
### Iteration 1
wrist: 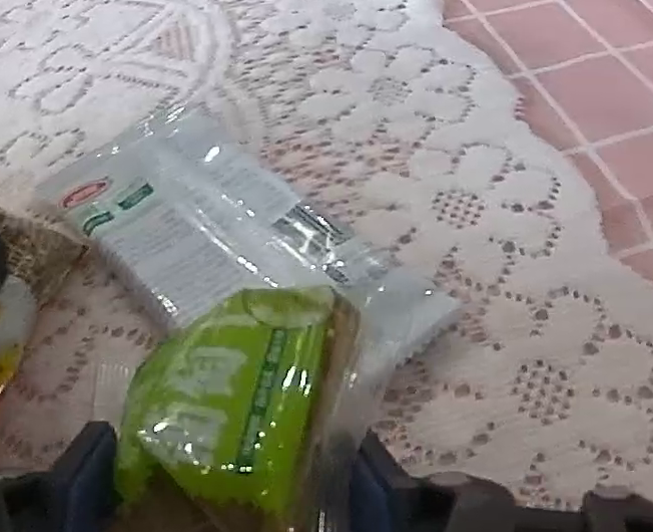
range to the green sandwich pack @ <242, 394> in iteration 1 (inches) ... 4.7

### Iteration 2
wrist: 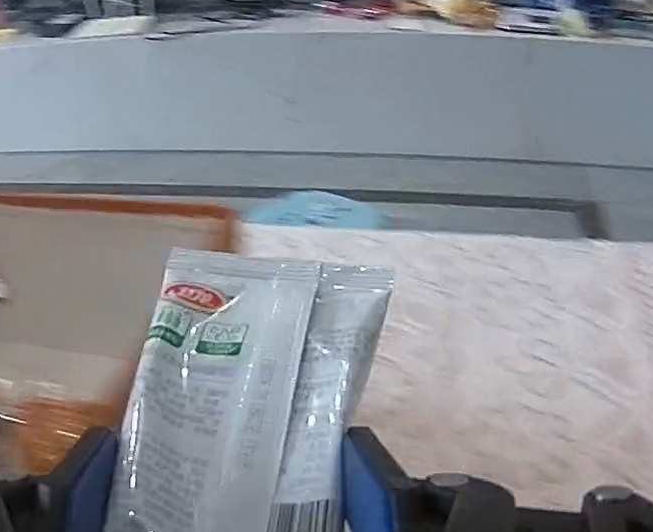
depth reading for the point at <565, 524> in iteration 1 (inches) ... 3.5
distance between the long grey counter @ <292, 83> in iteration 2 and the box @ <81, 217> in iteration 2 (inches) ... 54.7
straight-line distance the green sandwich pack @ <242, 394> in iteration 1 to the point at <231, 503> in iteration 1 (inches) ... 0.7
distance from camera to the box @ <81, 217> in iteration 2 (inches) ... 16.1
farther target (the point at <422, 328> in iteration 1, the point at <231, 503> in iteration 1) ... point at <422, 328> in iteration 1
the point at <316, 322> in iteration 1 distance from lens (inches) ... 5.1
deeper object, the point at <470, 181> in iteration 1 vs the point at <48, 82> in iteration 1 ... point at <48, 82> in iteration 1
